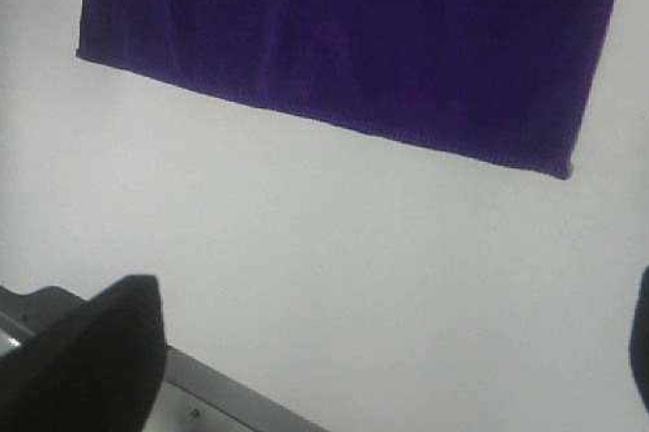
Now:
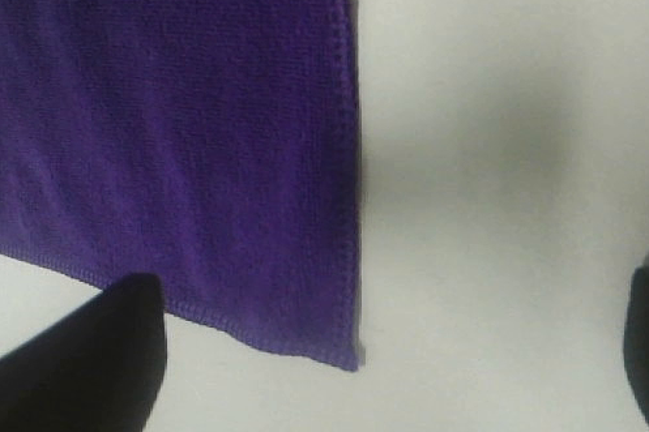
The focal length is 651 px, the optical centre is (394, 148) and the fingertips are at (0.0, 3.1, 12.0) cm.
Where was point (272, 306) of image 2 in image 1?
[518, 136]
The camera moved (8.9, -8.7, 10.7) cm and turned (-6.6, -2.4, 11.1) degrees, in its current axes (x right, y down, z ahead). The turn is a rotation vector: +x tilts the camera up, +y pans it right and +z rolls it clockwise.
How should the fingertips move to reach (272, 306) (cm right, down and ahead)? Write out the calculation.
Same point in image 1: (518, 136)
Lens distortion: small
Without the rotation = (518, 136) rotated by (6.6, 2.4, -11.1) degrees = (536, 34)
Shift in y = 34 - 306 = -272 px
Pixels from centre = 34 - 148 = -114 px
Depth = (focal length · move down - pixels from centre · move ahead) / shift = (651 · (-8.7) - (-114) · 10.7) / (-272) = (-5663.7 - (-1219.8)) / (-272) = -4443.9 / (-272) = 16.3 cm
Right of the camera = (x - centre x) · depth / focal length = (272 - 394) · 16.3 / 651 = -3.1 cm
Down from the camera = (y - centre y) · depth / focal length = (306 - 148) · 16.3 / 651 = 4.0 cm
From the fingertips = (right, down, depth) - fingertips = (-3.1, 4.0, 16.3) - (0.0, 3.1, 12.0) = (-3.1, 0.9, 4.3) cm
Is that point where the fingertips would close? no
